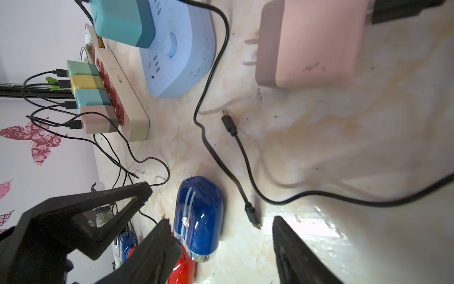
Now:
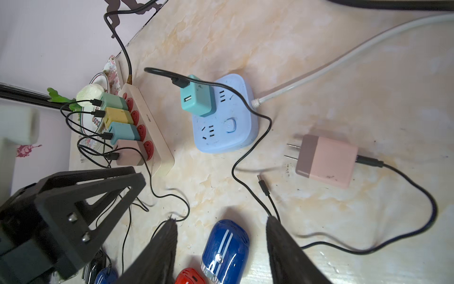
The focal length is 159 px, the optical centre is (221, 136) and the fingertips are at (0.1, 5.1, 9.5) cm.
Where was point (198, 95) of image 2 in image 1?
[111, 7]
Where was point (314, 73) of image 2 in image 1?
out of view
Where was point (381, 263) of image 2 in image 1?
[428, 213]
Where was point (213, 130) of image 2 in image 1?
[158, 61]
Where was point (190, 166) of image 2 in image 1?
[161, 122]
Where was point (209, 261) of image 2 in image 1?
[178, 225]
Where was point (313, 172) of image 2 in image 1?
[280, 70]
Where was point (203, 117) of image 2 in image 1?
[147, 49]
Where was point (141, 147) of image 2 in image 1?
[109, 111]
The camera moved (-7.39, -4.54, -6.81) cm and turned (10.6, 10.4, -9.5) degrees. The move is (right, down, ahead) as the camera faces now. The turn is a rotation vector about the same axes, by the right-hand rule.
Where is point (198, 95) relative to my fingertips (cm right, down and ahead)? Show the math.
Match in image 1: (111, 7)
Lens distortion: small
With the camera's turn undone = (111, 7) rotated by (-10.6, -10.4, 9.5) degrees = (104, 19)
Shift in x = 104 - 198 = -94 px
Pixels from centre = 104 - 221 = -117 px
Depth = (focal length * move right - pixels from centre * move ahead) / shift = (159 * (-7.39) - (-117) * (-6.81)) / (-94) = (-1175.01 - 796.77) / (-94) = -1971.78 / (-94) = 21.0 cm
Right of the camera: about -2.9 cm
Down from the camera: about -5.1 cm
Offset = (right, down, depth) - fingertips = (-2.9, -5.1, 21.0) - (0.1, 5.1, 9.5) = (-3.0, -10.2, 11.5) cm
Between the fingers? no
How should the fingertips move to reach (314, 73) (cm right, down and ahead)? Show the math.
Match in image 1: out of view, so can't triangulate
Estimated depth: about 18.8 cm
Right of the camera: about 11.1 cm
Down from the camera: about -7.0 cm
Offset = (right, down, depth) - fingertips = (11.1, -7.0, 18.8) - (0.1, 5.1, 9.5) = (11.0, -12.1, 9.3) cm
Between the fingers? no
